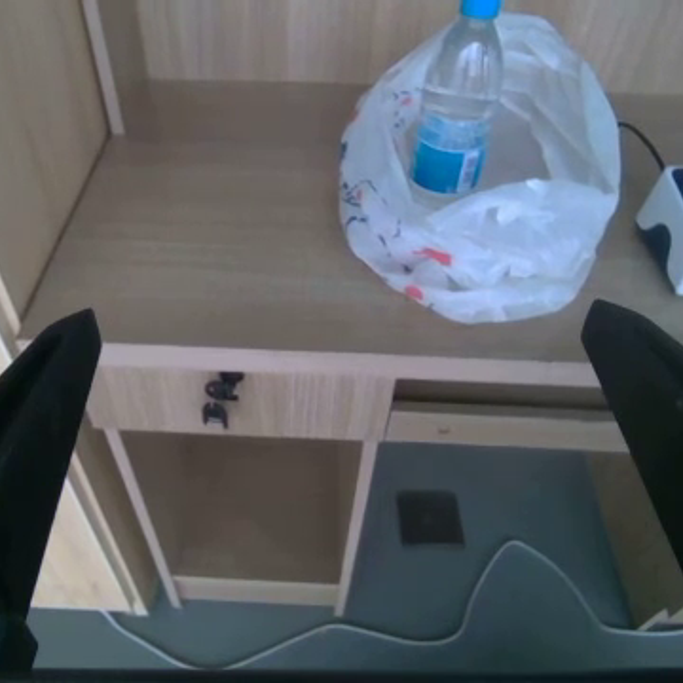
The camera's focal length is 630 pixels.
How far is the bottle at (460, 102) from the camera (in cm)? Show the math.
True span ~ 5.9 cm
Edges: (423, 95), (496, 109)
Span in pixels = sqrt((496 - 423)**2 + (109 - 95)**2) = 74 px
Distance = focal length * true span / span in pixels = 630 * 5.9 / 74 = 50.2 cm
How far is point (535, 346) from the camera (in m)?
0.512
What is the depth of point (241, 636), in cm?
100.0
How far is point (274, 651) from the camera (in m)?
0.992
